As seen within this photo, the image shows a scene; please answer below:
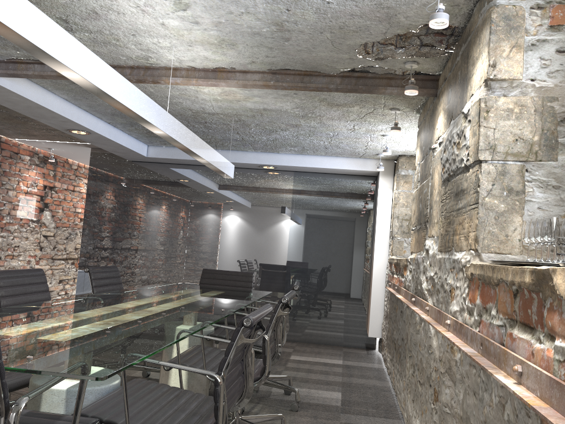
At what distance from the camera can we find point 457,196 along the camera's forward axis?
2353mm

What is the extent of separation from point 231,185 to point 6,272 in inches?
152

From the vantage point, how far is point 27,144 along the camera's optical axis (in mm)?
5517

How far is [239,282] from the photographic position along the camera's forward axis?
483cm

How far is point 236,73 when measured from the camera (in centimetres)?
339

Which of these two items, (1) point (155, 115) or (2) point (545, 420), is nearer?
(2) point (545, 420)

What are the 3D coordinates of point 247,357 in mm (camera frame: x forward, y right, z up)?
(2202, -144, -592)

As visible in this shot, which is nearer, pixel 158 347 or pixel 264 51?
pixel 158 347

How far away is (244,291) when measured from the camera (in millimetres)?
4330

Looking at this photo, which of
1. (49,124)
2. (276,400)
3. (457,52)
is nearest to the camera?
(457,52)

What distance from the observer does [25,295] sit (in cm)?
301

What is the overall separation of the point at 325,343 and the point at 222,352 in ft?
11.2

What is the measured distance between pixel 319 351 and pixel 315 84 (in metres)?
3.43

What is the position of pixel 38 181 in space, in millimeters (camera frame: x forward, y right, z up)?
(5754, -2585, 320)

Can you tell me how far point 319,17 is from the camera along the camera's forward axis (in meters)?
2.52

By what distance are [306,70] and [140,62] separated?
3.41 feet

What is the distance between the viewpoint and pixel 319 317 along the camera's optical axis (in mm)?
6335

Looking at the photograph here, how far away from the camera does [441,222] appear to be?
8.91ft

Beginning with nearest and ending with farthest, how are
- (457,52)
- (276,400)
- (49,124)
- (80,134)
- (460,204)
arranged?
(460,204) → (457,52) → (276,400) → (49,124) → (80,134)

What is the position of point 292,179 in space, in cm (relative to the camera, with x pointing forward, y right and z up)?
(653, 13, 39)

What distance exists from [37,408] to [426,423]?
1.78 metres

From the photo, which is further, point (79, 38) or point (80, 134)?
point (80, 134)

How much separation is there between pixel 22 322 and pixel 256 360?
4.51 feet
